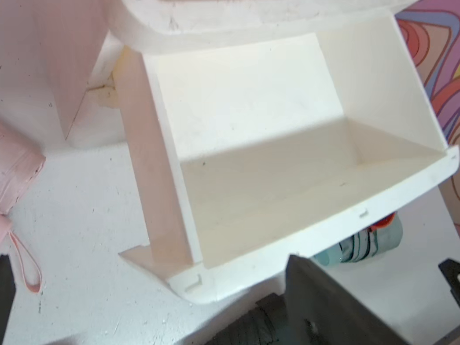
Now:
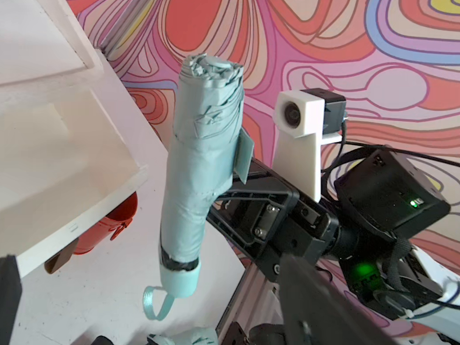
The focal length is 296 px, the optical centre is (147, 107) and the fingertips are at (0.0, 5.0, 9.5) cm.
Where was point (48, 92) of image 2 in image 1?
[359, 11]
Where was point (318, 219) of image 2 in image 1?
out of view
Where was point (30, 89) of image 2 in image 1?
[341, 3]
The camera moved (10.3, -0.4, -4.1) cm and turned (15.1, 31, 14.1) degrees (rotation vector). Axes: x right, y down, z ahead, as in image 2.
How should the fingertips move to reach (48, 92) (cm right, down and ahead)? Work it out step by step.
Same point in image 1: (359, 11)
Lens distortion: small
Corrected for the turn = (359, 11) rotated by (-15.1, -31, -14.1) degrees = (153, 82)
Disparity in x = 153 − 48 = 105 px
Pixels from centre = 153 − 147 = 6 px
Depth = (focal length × move right − pixels from centre × move ahead) / disparity = (296 × 10.3 − 6 × (-4.1)) / 105 = (3048.8 − (-24.6)) / 105 = 3073.4 / 105 = 29.3 cm
Right of the camera = (x − centre x) × depth / focal length = (48 − 147) × 29.3 / 296 = -9.8 cm
Down from the camera = (y − centre y) × depth / focal length = (92 − 107) × 29.3 / 296 = -1.5 cm
From the fingertips = (right, down, depth) − fingertips = (-9.8, -1.5, 29.3) − (0.0, 5.0, 9.5) = (-9.8, -6.5, 19.8) cm
Would closing now pinch that exact spot? no
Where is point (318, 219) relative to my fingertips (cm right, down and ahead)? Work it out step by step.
Same point in image 1: out of view, so can't triangulate
Estimated depth ≈ 23.7 cm
Right of the camera ≈ 13.7 cm
Down from the camera ≈ 8.4 cm
From the fingertips = (right, down, depth) − fingertips = (13.7, 8.4, 23.7) − (0.0, 5.0, 9.5) = (13.7, 3.4, 14.2) cm
Would closing now pinch that exact spot? no
